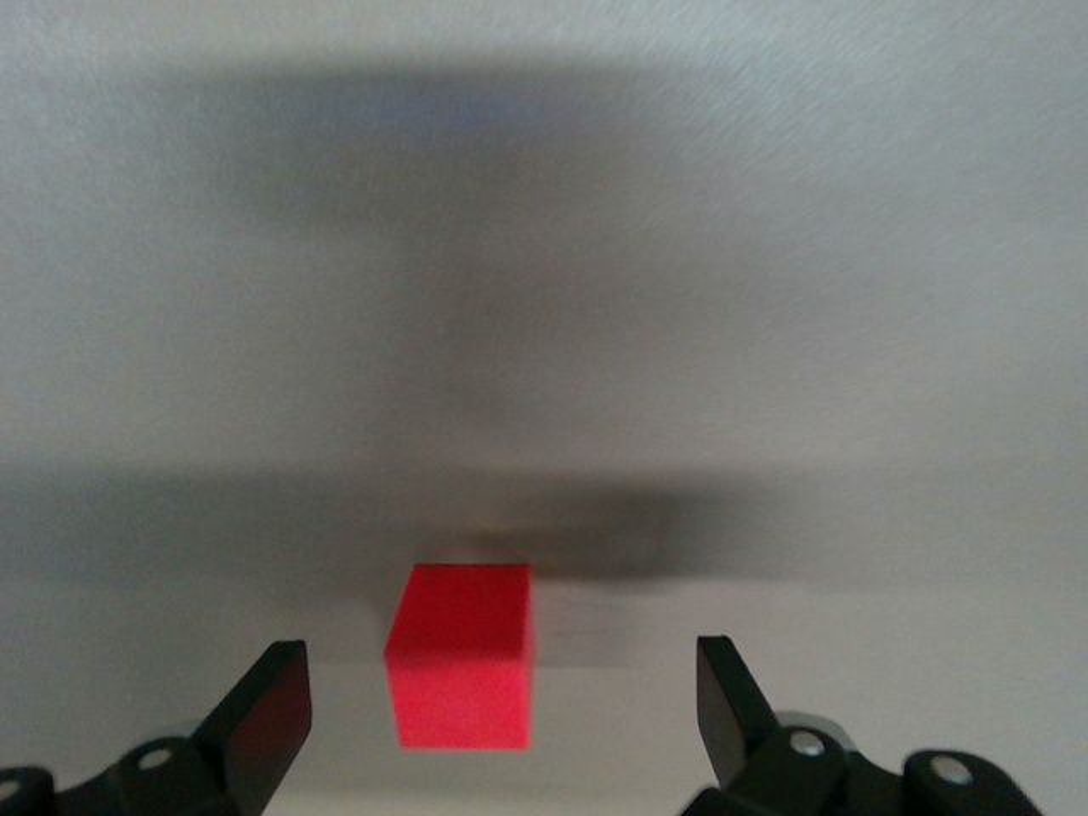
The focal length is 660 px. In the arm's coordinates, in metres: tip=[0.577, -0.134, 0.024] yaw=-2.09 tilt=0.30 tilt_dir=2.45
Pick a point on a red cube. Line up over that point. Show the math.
Red cube: at (463, 682)
Going straight down, the gripper lands at: (505, 644)
Gap right in the image ≈ -0.011 m
Gap up in the image ≈ -0.007 m
Image right, in the arm's axes = (cos(yaw), sin(yaw)) = (cos(-2.09), sin(-2.09)) = (-0.496, -0.868)
Image up, in the arm's axes = (-sin(yaw), cos(yaw)) = (0.868, -0.496)
Move = gap right × image right + gap up × image up = -0.011 × (-0.496, -0.868) + (-0.007) × (0.868, -0.496) = (-0.001, 0.013) m
Target = tip + move = (0.577, -0.134) + (-0.001, 0.013) = (0.576, -0.121) m
Distance to move = √((-0.001)² + 0.013²) = 0.013 m
Lined up already (within 0.02 m)? 0.013 < 0.02, so yes
